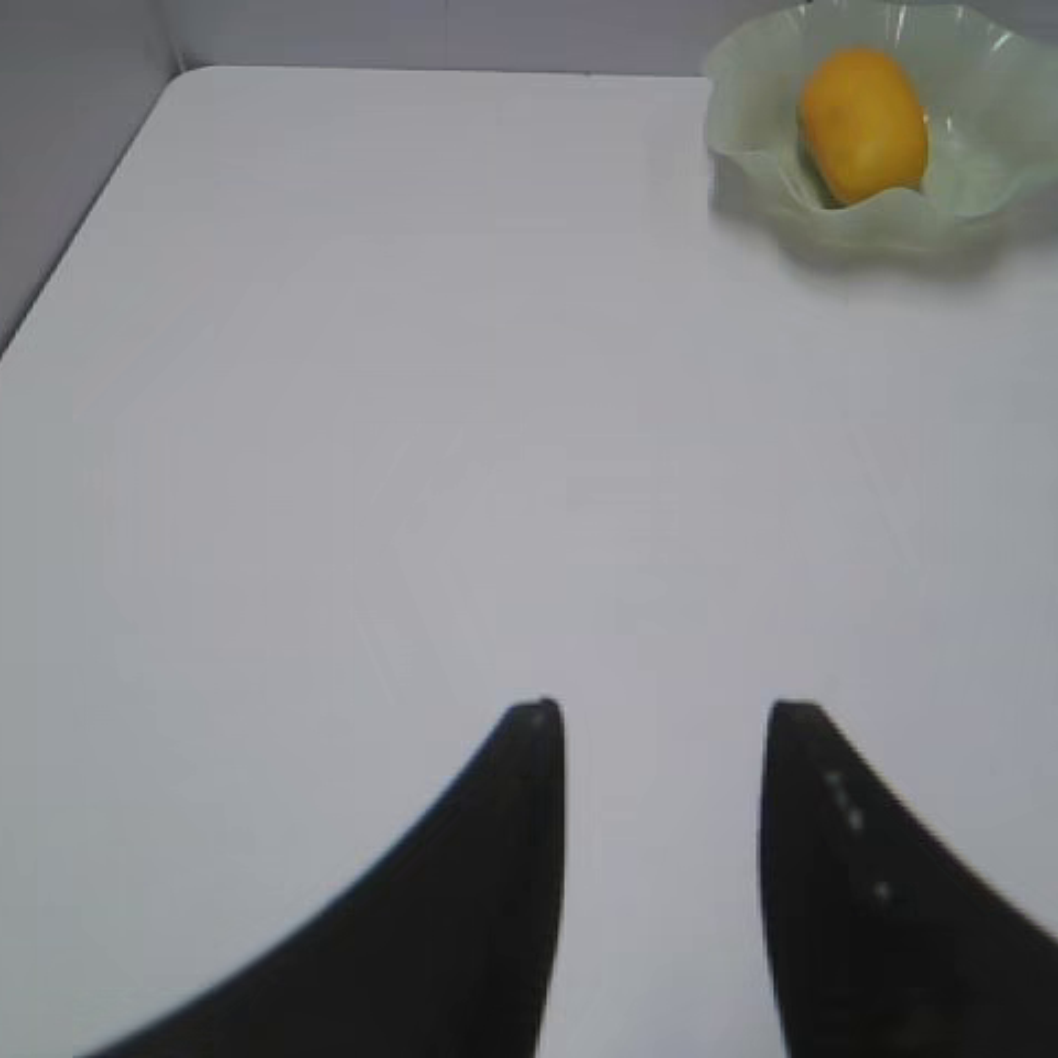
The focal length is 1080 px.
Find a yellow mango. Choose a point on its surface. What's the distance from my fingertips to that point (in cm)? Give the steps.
Where the fingertips would meet: pixel (657, 776), depth: about 12.0 cm
Yellow mango: pixel (860, 109), depth: about 56.3 cm
Forward = object depth - fingertip depth = 56.3 - 12.0 = 44.3 cm
Right of the fingertips: about 11.3 cm
Down from the fingertips: about -22.9 cm
Distance = sqrt(forward^2 + right^2 + down^2) = sqrt(44.3^2 + 11.3^2 + (-22.9)^2) = 51.1 cm
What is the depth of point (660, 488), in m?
0.458
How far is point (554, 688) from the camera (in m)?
0.395
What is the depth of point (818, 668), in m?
0.401
